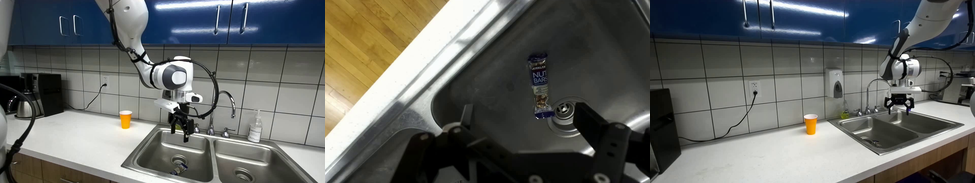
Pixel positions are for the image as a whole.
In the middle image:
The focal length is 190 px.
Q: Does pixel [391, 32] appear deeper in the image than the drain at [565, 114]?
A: Yes
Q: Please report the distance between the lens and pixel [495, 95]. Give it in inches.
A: 17.6 in
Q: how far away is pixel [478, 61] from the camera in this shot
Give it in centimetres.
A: 41.1 cm
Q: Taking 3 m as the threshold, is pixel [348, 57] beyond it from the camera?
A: No
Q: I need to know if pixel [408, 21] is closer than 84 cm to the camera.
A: No
